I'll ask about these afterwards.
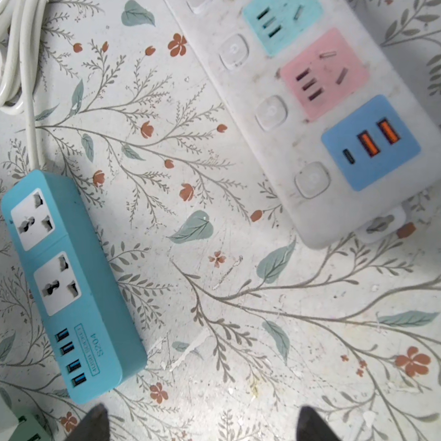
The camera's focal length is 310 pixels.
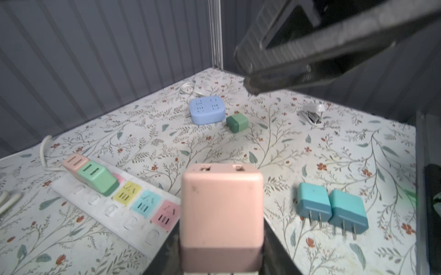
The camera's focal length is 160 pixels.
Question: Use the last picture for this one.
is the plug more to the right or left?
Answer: right

